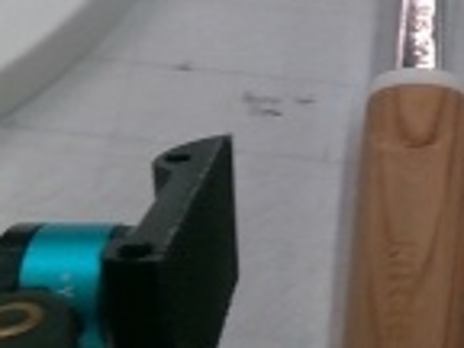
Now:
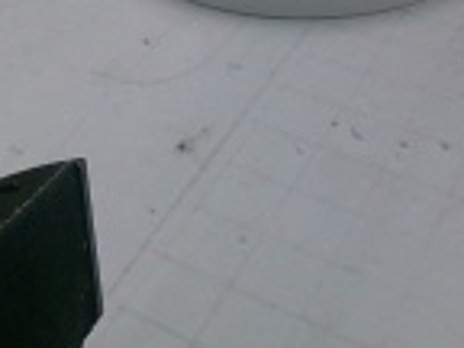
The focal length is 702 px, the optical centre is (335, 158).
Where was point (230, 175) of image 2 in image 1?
out of view
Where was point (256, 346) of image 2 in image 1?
out of view
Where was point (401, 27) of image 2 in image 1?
[7, 164]
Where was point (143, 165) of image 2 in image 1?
out of view
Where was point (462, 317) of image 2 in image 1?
out of view
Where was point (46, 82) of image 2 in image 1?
out of view
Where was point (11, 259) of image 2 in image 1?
on the gripper
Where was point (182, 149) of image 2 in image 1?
out of view
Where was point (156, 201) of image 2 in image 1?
out of view
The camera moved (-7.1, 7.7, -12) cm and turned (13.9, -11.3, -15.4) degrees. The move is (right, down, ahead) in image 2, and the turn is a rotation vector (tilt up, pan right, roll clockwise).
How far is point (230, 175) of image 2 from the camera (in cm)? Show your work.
In image 1: out of view, so can't triangulate
Estimated depth ≈ 23.4 cm
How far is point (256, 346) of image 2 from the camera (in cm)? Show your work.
In image 1: out of view, so can't triangulate
Estimated depth ≈ 19.6 cm
